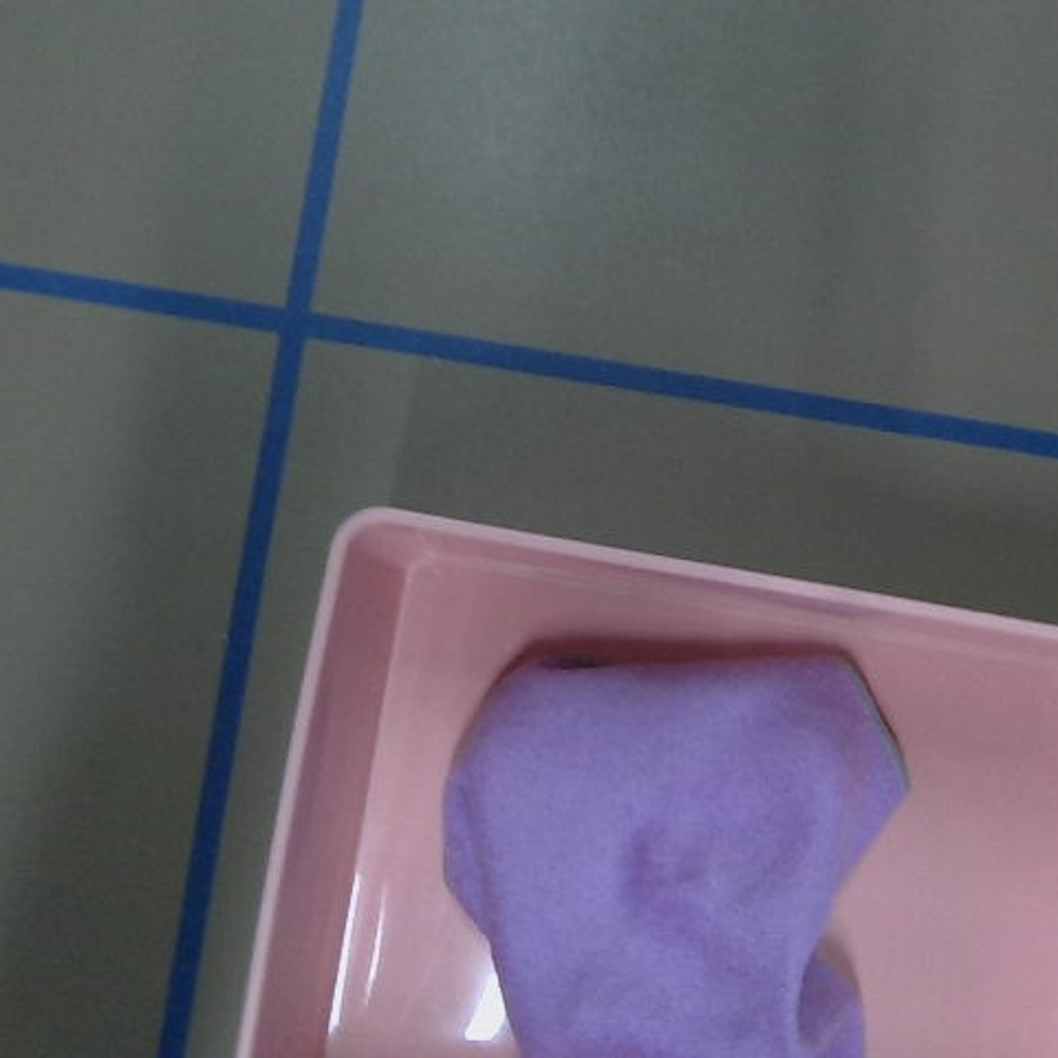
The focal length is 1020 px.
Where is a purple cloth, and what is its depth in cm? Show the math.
Position in the image: (662, 871)
Endpoints: (444, 855), (862, 855)
Span in the image = 862 - 444 = 418 px
True span ≈ 15.3 cm
Distance from the camera = focal length * true span / span in the image = 1020 * 15.3 / 418 = 37.3 cm
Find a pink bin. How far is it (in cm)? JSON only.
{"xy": [353, 726], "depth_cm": 34.6}
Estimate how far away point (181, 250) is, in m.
0.40
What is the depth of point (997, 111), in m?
0.41
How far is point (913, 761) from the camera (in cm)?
39.3
